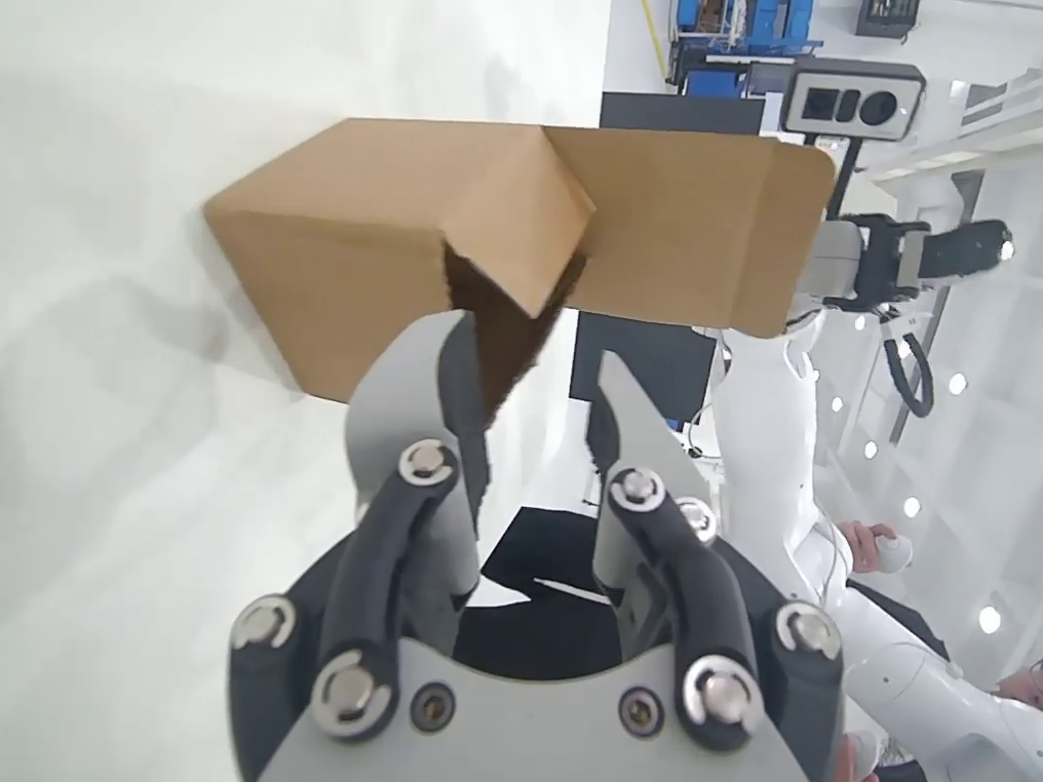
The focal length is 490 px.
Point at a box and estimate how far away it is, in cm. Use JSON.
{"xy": [375, 226], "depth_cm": 12.7}
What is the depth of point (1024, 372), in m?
5.40
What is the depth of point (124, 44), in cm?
11.6
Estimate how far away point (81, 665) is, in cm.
12.8
